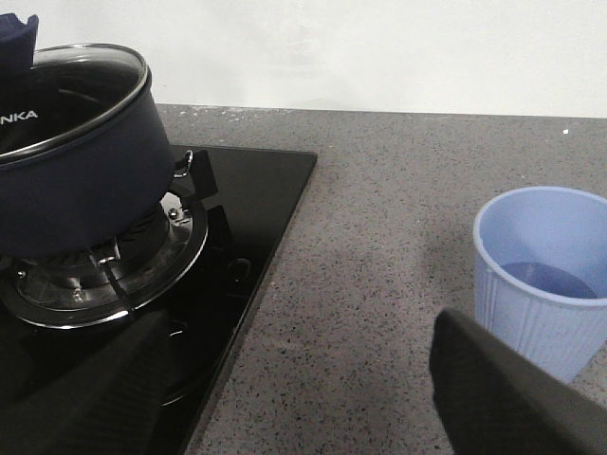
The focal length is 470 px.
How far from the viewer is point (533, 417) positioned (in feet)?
0.250

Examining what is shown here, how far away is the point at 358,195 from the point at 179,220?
0.548 ft

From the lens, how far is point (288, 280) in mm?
372

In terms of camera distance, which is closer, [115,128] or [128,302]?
[115,128]

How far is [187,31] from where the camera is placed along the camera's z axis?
545 mm

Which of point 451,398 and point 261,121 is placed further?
point 261,121

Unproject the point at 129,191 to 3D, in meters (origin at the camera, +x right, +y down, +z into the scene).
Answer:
(-0.120, -0.018, 0.328)

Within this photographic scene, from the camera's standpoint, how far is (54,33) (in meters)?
0.592

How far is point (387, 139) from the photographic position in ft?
1.652

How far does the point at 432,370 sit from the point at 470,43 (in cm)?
43.5

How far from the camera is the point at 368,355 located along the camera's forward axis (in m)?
0.314

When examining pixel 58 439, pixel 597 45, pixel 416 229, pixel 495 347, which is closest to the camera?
pixel 58 439

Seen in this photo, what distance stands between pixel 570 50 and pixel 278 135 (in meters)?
0.304

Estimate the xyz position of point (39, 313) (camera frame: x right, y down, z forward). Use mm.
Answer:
(-199, 74, 358)

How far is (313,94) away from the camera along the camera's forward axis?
56.1 cm

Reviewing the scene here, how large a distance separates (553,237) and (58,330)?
34.3cm

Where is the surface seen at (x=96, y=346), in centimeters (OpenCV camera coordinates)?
(-14.7, 9.3, 33.8)

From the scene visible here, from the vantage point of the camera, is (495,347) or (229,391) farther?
(229,391)

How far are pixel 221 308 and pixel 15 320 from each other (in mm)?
161

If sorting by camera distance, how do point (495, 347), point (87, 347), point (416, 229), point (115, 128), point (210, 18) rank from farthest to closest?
point (210, 18), point (416, 229), point (87, 347), point (115, 128), point (495, 347)

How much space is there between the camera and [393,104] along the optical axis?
1.777 ft

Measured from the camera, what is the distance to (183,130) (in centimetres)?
56.6

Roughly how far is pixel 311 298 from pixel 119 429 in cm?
27.3
